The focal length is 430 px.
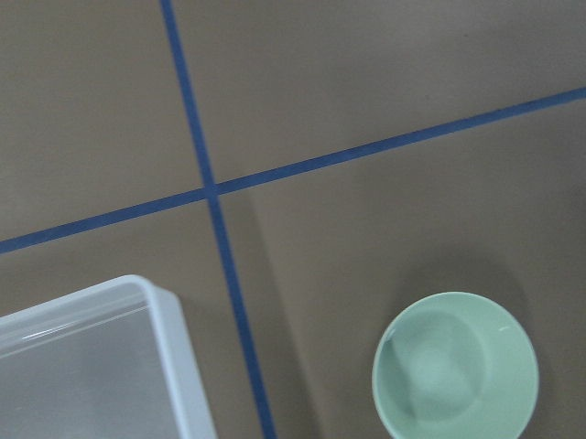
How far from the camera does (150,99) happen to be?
35.7 cm

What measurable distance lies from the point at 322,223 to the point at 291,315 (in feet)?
0.26

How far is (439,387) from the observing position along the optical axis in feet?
1.11

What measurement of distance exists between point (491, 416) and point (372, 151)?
23.2 centimetres

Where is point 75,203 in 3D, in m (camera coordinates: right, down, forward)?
(-0.174, -0.015, 0.339)

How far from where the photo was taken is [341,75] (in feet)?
1.23

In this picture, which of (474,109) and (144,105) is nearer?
(144,105)

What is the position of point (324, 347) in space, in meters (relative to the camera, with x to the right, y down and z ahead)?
(0.025, 0.100, 0.341)

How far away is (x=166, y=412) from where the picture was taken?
323mm

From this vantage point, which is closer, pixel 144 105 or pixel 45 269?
pixel 45 269

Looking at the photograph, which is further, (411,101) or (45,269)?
(411,101)

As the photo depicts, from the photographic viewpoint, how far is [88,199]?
340mm

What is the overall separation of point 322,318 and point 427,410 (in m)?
0.11

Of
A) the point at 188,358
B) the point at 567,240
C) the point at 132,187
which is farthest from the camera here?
the point at 567,240

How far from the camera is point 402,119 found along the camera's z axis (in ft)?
1.23

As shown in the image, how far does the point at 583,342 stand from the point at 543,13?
304 millimetres

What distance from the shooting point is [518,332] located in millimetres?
328

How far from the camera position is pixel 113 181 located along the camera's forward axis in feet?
1.13

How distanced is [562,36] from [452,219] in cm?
21.3

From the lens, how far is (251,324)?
0.34 meters

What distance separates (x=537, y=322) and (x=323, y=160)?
0.23 metres

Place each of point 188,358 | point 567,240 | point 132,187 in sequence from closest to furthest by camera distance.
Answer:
point 188,358
point 132,187
point 567,240

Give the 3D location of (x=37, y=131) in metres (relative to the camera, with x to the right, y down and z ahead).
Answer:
(-0.208, -0.074, 0.344)
